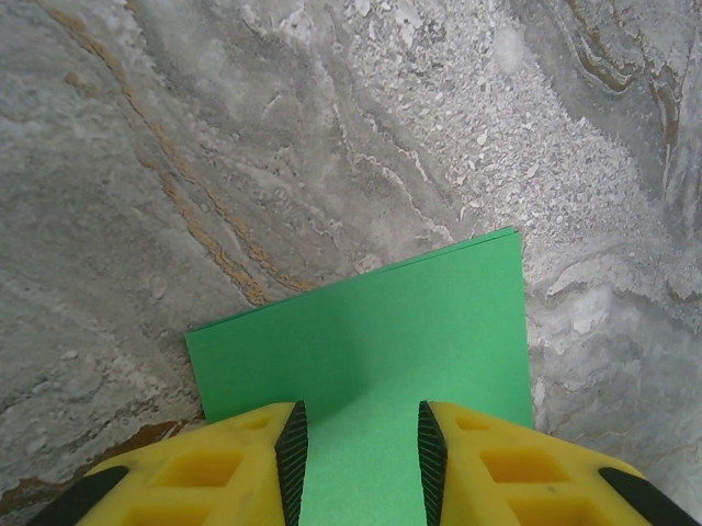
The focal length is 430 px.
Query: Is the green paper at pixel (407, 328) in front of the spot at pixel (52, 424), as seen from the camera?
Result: No.
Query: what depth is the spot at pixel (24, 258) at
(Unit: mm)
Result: Around 68 millimeters.
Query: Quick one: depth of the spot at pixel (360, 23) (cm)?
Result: Around 9.4 centimeters.
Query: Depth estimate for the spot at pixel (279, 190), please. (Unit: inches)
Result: Around 3.5 inches.
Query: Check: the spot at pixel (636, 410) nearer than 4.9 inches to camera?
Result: No.
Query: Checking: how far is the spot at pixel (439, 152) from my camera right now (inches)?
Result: Around 4.3 inches.
